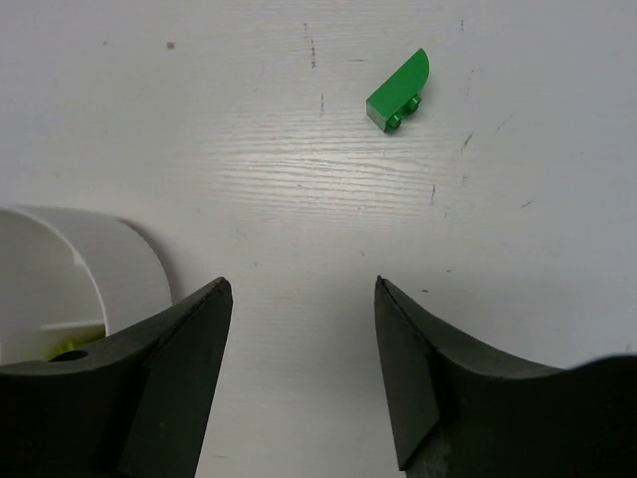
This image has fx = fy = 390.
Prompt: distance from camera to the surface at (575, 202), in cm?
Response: Approx. 26.5 centimeters.

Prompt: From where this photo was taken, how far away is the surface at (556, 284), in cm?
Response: Approx. 26.9 centimeters.

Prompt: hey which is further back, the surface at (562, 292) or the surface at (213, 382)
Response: The surface at (562, 292).

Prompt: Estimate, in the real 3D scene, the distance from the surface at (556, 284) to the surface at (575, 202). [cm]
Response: Approx. 5.8 centimeters.

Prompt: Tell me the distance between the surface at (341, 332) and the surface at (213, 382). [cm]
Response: Approx. 17.6 centimeters.

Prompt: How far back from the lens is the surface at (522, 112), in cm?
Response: Approx. 26.6 centimeters.

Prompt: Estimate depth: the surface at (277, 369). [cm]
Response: Approx. 30.0 centimeters.

